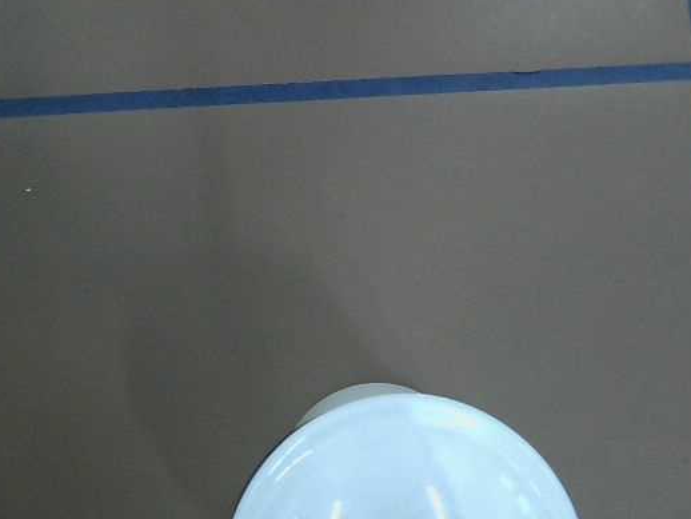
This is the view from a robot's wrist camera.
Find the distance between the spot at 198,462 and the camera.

Approximately 31.7 cm.

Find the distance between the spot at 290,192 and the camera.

Approximately 32.3 cm.

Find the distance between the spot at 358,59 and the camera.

Approximately 32.6 cm.

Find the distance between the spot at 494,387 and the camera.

Approximately 31.6 cm.

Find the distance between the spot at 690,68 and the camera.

Approximately 32.2 cm.

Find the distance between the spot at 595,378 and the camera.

Approximately 31.5 cm.

